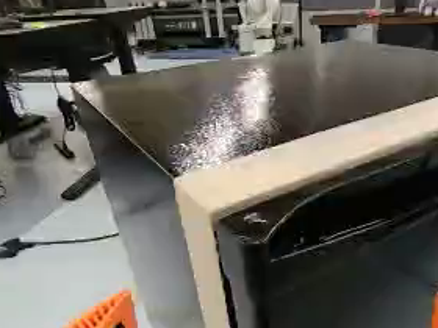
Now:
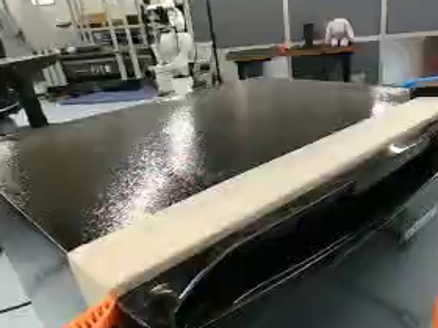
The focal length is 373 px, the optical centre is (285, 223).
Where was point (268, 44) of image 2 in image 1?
[356, 9]
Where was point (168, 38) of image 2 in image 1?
out of view
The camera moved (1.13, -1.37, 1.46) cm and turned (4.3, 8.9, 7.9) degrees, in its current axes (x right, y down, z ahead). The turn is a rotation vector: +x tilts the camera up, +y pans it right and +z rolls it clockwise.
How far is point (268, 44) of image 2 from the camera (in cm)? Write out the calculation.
Same point in image 1: (356, 9)
Lens distortion: small
Corrected for the turn = (356, 9) rotated by (-4.3, -8.9, -7.9) degrees = (269, 43)
Shift in x = 269 - 268 = 1 px, too small to triangulate
Depth ≈ 327.6 cm
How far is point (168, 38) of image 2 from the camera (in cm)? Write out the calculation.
Same point in image 1: out of view, so can't triangulate
Depth ≈ 255.4 cm
